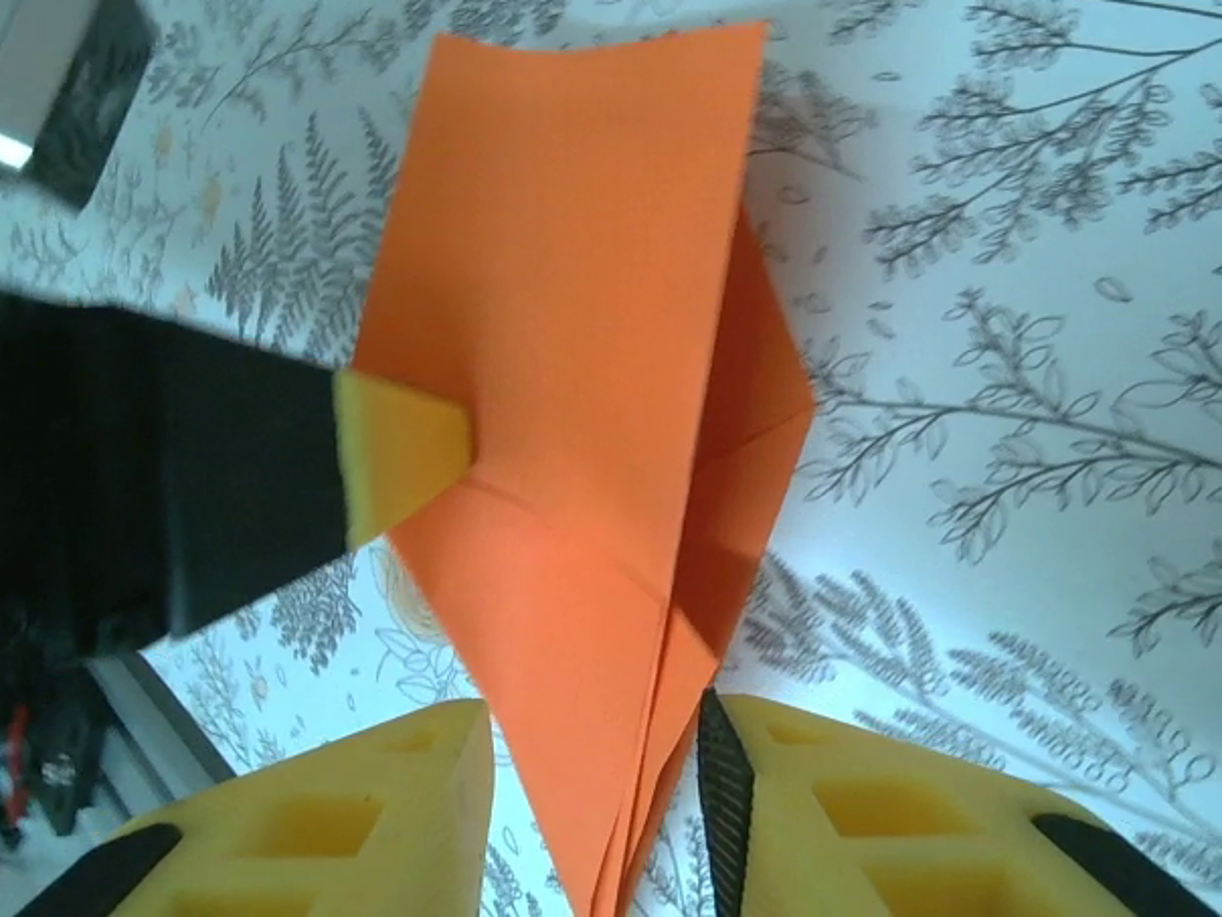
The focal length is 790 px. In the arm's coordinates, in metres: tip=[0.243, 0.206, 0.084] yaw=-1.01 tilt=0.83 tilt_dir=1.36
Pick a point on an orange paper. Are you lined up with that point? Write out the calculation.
Orange paper: pixel (569, 288)
Where the gripper would land if it went straight down: (839, 643)
Gap right in the image ≈ -0.043 m
Gap up in the image ≈ 0.072 m
Image right, in the arm's axes = (cos(yaw), sin(yaw)) = (cos(-1.01), sin(-1.01)) = (0.532, -0.847)
Image up, in the arm's axes = (-sin(yaw), cos(yaw)) = (0.847, 0.532)
Move = gap right * image right + gap up * image up = -0.043 * (0.532, -0.847) + 0.072 * (0.847, 0.532) = (0.038, 0.075) m
Target = tip + move = (0.243, 0.206) + (0.038, 0.075) = (0.281, 0.281) m
Distance to move = sqrt(0.038^2 + 0.075^2) = 0.084 m
Lined up (within 0.02 m)? 0.084 >= 0.02, so no
